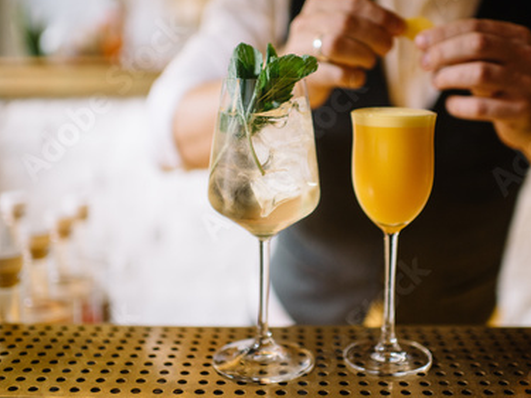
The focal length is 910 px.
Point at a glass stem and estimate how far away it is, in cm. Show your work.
Location: (390, 293)
Opposite edges: (388, 351), (391, 234)
Size in pixels = sqrt((391 - 388)^2 + (351 - 234)^2) = 117 px
True size: about 8.0 cm
Distance = focal length * true size / size in pixels = 910 * 8.0 / 117 = 62.2 cm
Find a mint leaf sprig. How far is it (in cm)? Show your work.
Location: (265, 84)
Opposite edges: (254, 160), (275, 50)
Size in pixels = sqrt((275 - 254)^2 + (160 - 50)^2) = 112 px
True size: about 7.0 cm
Distance = focal length * true size / size in pixels = 910 * 7.0 / 112 = 56.9 cm
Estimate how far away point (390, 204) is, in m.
0.624
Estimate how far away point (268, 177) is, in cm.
57.8
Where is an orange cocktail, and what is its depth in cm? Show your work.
Location: (392, 210)
Opposite edges: (387, 374), (392, 108)
Size in pixels = sqrt((392 - 387)^2 + (374 - 108)^2) = 266 px
True size: about 18.2 cm
Distance = focal length * true size / size in pixels = 910 * 18.2 / 266 = 62.3 cm
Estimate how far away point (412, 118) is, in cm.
61.4
